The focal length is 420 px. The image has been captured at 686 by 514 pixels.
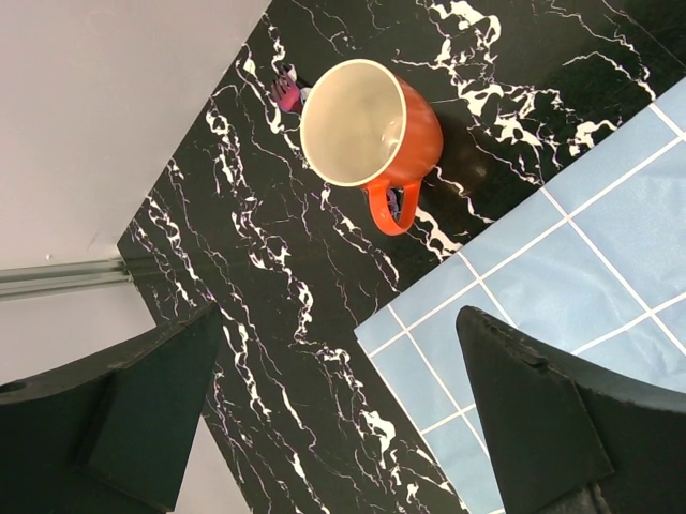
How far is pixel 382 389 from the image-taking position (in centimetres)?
39.7

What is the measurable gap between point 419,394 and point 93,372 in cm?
33.1

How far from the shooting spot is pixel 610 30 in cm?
27.9

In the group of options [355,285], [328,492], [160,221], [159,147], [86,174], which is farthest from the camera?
[160,221]

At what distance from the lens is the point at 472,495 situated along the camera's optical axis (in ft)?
1.17

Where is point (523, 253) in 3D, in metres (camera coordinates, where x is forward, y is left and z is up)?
(0.317, -0.137, 0.006)

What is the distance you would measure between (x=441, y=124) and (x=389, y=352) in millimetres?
206

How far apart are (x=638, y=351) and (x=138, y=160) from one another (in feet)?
1.78

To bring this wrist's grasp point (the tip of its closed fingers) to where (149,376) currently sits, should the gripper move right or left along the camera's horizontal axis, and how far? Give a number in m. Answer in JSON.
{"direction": "left", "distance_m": 0.043}

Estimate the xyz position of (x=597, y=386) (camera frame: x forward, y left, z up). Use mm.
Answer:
(78, -48, -24)

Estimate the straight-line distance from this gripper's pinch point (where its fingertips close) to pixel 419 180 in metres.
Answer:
0.22

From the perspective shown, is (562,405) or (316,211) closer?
(562,405)

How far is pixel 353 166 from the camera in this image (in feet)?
1.06

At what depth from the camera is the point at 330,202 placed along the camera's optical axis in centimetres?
41.2

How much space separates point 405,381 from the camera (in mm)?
381

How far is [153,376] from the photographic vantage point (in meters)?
0.10

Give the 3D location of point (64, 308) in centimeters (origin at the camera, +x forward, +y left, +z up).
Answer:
(56.9, 38.5, -6.6)

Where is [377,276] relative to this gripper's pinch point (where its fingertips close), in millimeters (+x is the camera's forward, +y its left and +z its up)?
(241, -33, 5)

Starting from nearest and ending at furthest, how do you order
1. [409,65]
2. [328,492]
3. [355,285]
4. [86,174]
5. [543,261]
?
1. [543,261]
2. [409,65]
3. [355,285]
4. [328,492]
5. [86,174]

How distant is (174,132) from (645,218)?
0.49m

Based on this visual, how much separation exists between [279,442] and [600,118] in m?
0.44

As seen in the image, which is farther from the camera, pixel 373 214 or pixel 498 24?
pixel 498 24

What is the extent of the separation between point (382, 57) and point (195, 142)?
0.26m

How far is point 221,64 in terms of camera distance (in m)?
0.46

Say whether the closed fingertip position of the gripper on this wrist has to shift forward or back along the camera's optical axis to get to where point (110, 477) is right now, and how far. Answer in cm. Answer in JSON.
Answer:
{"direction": "back", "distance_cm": 7.0}

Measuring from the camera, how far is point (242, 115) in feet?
1.53

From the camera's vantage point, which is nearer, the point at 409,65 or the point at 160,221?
the point at 409,65
